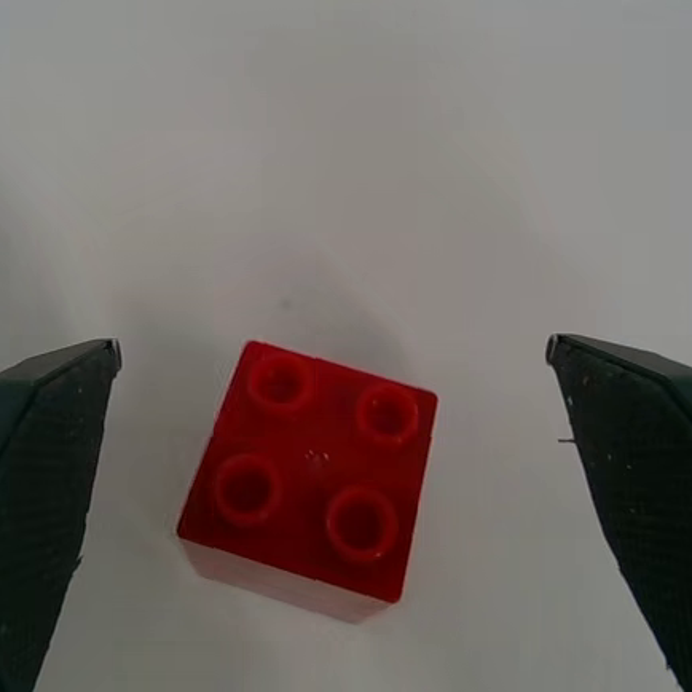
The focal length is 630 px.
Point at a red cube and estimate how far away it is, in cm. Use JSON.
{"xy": [311, 475], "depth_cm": 9.7}
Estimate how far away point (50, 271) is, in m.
0.153
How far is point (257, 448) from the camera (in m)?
0.099
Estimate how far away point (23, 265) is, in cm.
15.3
